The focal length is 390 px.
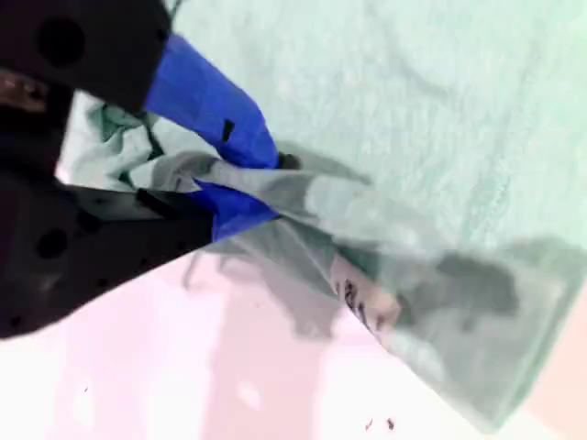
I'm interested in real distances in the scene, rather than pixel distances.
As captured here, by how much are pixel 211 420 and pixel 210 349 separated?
1.34 inches

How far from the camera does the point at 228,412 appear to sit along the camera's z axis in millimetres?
159

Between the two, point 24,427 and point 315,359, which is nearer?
point 315,359

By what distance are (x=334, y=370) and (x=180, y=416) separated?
0.313ft

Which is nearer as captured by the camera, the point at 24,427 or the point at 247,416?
the point at 247,416

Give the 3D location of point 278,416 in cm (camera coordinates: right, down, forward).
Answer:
(-1.3, 8.1, 14.4)

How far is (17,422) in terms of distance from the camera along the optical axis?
0.315m

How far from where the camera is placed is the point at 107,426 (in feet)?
0.736

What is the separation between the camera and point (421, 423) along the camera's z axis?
109 mm

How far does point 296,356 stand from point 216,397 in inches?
2.04

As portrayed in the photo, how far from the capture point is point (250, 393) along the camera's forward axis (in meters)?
0.151

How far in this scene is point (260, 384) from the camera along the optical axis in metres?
0.147

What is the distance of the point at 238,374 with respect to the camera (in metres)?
0.153

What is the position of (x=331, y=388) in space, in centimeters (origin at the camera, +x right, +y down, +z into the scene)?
(0.6, 6.2, 12.9)

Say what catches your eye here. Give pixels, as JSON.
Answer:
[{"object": "tshirt", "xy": [413, 110]}]

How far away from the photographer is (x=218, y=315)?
0.512 ft

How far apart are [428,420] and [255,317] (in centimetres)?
6.7

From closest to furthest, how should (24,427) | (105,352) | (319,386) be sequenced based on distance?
1. (319,386)
2. (105,352)
3. (24,427)
